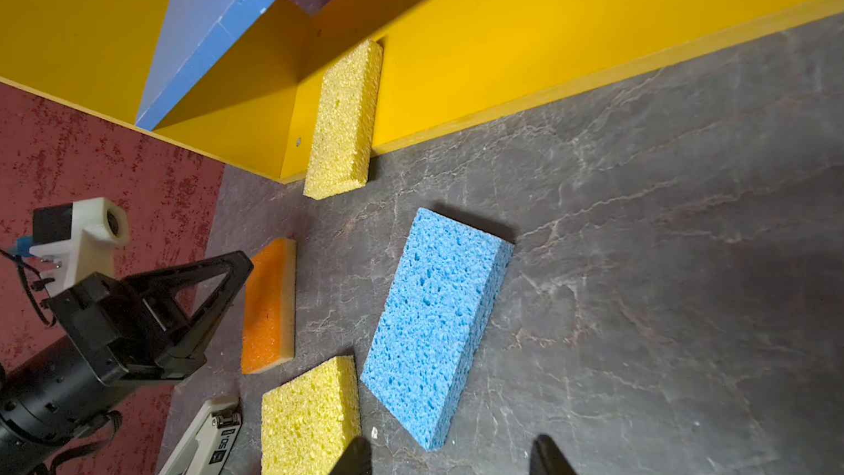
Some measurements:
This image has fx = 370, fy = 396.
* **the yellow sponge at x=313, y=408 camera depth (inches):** 11
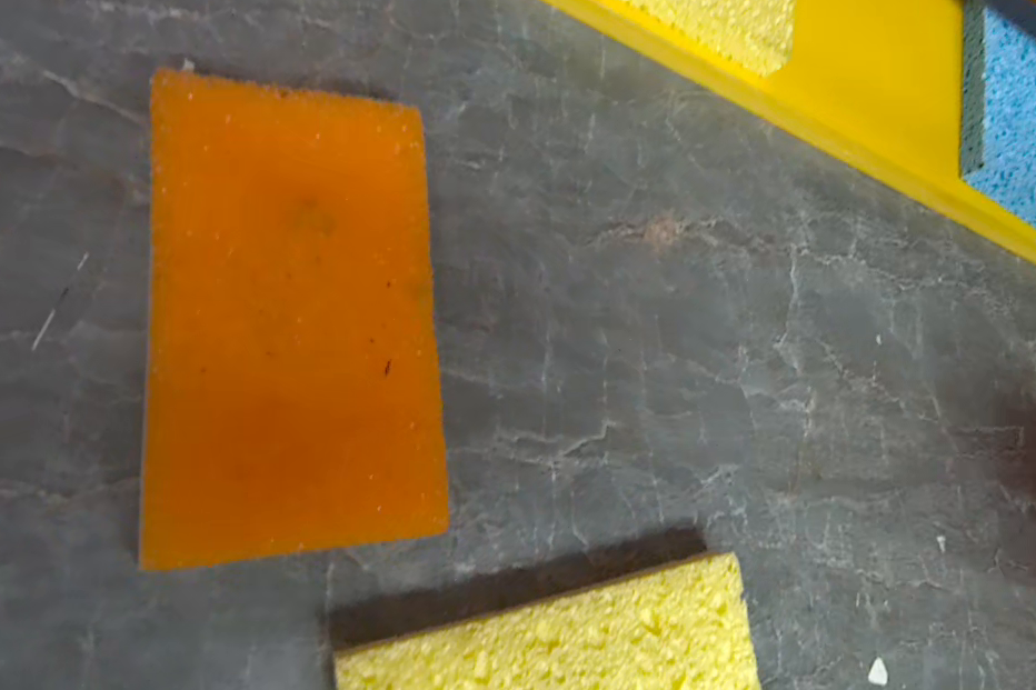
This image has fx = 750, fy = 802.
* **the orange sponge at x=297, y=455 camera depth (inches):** 7
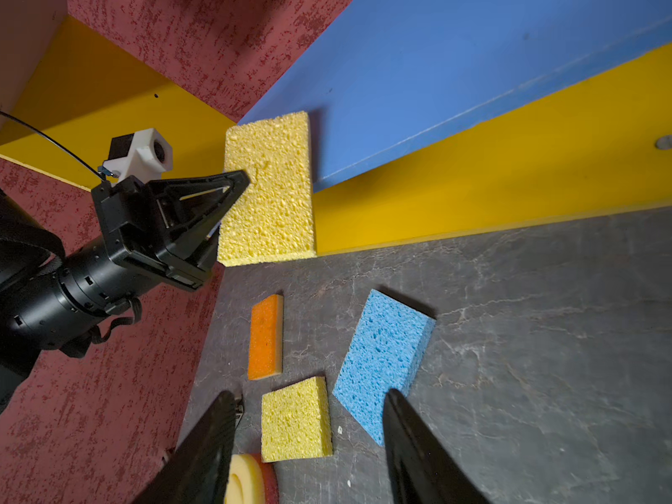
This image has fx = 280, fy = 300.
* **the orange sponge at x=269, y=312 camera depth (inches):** 18
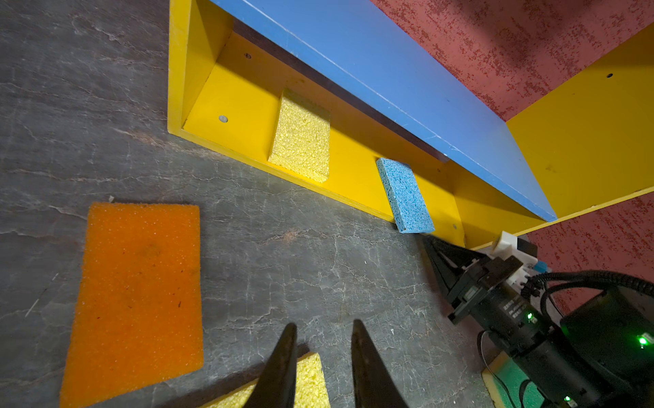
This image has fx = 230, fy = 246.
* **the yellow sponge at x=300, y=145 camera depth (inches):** 11
